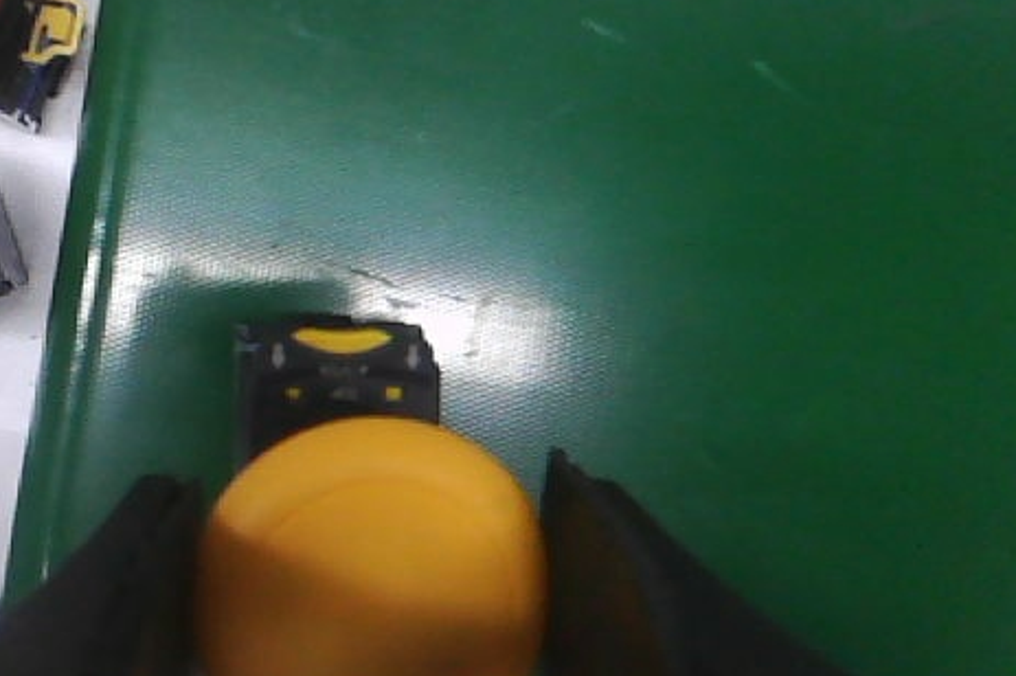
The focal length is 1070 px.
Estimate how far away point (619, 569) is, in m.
0.10
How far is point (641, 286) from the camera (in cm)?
19.7
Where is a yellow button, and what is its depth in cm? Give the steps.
Pixel: (371, 560)
Endpoints: (198, 595), (545, 595)
Size in pixels = 545 - 198 = 347 px
Physical size ≈ 3.8 cm
Depth = focal length * physical size / size in pixels = 1070 * 3.8 / 347 = 11.7 cm
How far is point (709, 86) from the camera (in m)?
0.20
